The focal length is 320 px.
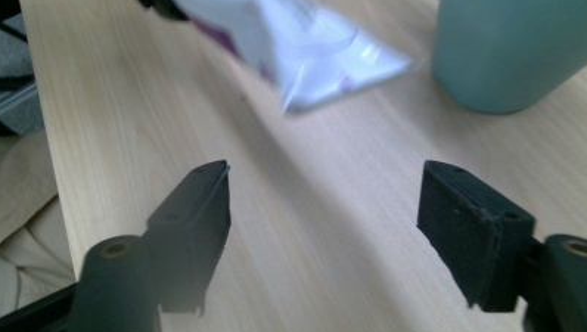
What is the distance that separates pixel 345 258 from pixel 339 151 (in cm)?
6.5

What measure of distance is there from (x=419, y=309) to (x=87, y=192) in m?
0.227

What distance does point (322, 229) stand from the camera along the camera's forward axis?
18.7 cm

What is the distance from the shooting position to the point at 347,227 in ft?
0.607

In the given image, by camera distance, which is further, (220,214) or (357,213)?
(357,213)

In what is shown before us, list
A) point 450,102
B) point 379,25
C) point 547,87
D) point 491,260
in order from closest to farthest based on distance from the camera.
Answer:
point 491,260
point 547,87
point 450,102
point 379,25

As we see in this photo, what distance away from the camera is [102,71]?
0.268 metres

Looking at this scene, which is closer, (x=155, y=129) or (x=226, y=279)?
(x=226, y=279)

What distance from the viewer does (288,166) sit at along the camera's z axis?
8.10 inches

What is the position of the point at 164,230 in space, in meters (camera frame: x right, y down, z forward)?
(-0.027, 0.013, 0.067)

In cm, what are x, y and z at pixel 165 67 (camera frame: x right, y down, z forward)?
(-10.2, -7.9, 25.5)

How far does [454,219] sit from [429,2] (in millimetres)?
204

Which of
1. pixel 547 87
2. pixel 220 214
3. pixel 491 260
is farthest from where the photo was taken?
pixel 547 87

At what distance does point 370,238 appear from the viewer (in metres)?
0.180

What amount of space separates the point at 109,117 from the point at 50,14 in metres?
0.155

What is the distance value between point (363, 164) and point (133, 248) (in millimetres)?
151

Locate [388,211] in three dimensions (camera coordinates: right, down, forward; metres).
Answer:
(0.055, 0.026, 0.184)

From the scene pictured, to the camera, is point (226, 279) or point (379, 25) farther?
point (379, 25)

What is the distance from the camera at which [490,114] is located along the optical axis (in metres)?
0.191

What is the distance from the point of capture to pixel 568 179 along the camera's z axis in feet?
0.563

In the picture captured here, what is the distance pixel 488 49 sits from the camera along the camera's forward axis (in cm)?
14.7

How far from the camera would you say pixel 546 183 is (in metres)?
0.173

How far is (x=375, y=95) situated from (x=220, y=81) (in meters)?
0.114
